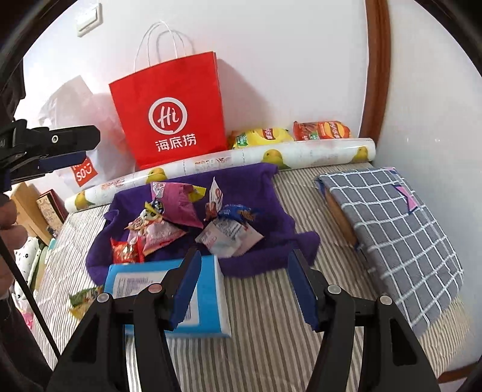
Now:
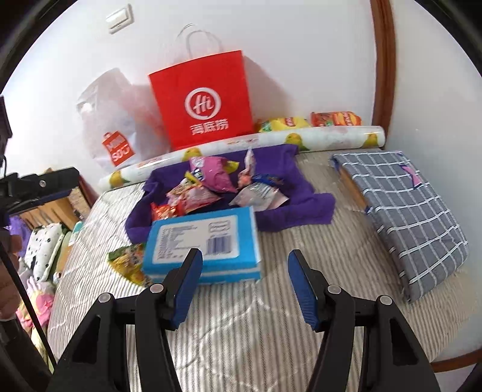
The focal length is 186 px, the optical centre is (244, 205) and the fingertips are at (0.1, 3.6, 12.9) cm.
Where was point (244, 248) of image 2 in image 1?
[206, 313]
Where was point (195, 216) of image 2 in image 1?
[150, 265]
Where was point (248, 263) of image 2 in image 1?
[213, 330]
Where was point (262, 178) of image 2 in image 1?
[231, 212]
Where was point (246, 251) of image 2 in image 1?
[209, 317]
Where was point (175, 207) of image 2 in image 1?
[134, 246]
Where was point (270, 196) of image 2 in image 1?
[240, 235]
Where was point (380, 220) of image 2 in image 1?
[372, 261]
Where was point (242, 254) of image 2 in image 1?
[203, 321]
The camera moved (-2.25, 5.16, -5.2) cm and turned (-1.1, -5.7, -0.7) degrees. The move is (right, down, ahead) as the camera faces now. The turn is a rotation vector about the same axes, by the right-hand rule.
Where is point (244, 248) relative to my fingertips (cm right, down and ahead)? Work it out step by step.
In image 1: (206, 313)
Lens distortion: too large to triangulate
Depth by eye ~ 21.1 cm
Right of the camera = (x - centre x) * depth / focal length = (244 - 244) * 21.1 / 186 = 0.0 cm
Down from the camera = (y - centre y) * depth / focal length = (248 - 205) * 21.1 / 186 = 4.9 cm
Offset = (right, down, depth) - fingertips = (0.0, 4.9, 21.1) - (0.1, 3.6, 12.9) = (-0.1, 1.3, 8.2) cm
Between the fingers? no
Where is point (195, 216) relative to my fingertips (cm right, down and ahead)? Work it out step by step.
In image 1: (150, 265)
Lens distortion: too large to triangulate
Depth by eye ~ 25.7 cm
Right of the camera ~ -7.1 cm
Down from the camera ~ 1.6 cm
Offset = (right, down, depth) - fingertips = (-7.1, 1.6, 25.7) - (0.1, 3.6, 12.9) = (-7.2, -2.0, 12.8) cm
Between the fingers? no
